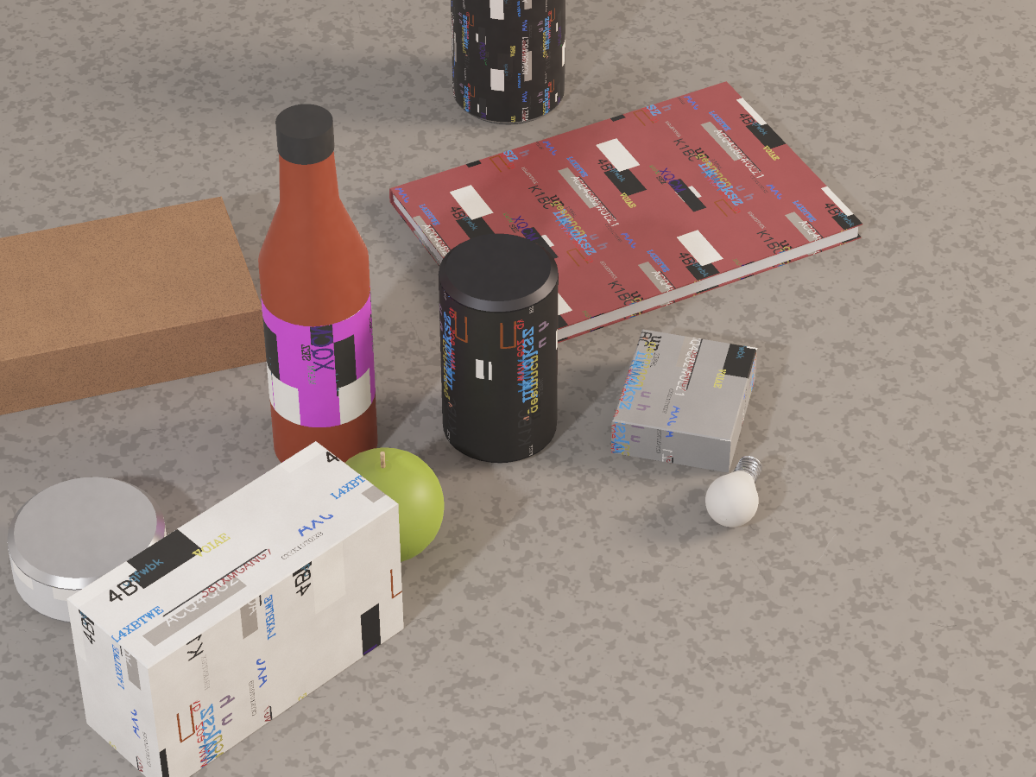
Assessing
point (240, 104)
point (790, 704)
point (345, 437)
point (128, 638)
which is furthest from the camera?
point (240, 104)

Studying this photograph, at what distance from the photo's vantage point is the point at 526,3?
5.842 ft

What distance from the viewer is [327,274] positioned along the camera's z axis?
1.508 metres

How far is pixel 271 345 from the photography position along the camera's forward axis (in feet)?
5.096

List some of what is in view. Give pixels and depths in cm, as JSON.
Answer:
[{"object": "book", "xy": [640, 205], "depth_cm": 176.7}, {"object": "bulb", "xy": [735, 494], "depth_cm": 155.6}]

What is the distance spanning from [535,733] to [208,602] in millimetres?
189

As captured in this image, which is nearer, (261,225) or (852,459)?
(852,459)

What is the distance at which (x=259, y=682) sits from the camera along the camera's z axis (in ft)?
4.744

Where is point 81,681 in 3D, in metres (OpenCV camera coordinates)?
(-0.224, 0.150, 1.446)

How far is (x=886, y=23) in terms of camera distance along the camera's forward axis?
193.0cm

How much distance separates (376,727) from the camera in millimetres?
1468

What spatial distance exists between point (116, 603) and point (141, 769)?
98 millimetres

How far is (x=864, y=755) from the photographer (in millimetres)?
1453

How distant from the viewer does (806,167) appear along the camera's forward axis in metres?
1.795

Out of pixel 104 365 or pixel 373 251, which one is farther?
pixel 373 251

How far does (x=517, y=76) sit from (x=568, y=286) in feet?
0.584

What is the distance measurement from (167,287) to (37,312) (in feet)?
0.252

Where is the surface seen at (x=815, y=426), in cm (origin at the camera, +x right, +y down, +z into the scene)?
(17.2, 2.2, 163.5)
